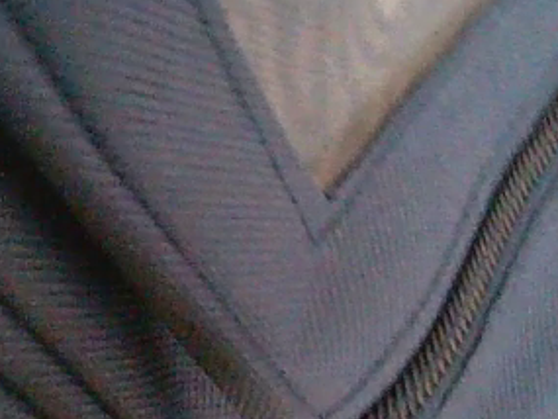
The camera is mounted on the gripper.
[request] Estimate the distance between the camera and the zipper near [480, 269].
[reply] The depth of the zipper near [480, 269] is 13.2 centimeters.
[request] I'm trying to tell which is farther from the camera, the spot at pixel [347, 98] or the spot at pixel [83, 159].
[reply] For the spot at pixel [347, 98] versus the spot at pixel [83, 159], the deeper object is the spot at pixel [347, 98].
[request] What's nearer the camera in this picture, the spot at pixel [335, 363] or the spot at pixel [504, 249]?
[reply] Of the spot at pixel [335, 363] and the spot at pixel [504, 249], the camera is closer to the spot at pixel [335, 363].
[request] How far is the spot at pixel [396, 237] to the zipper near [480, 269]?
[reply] The estimated distance from the zipper near [480, 269] to the spot at pixel [396, 237] is 1.9 centimeters.
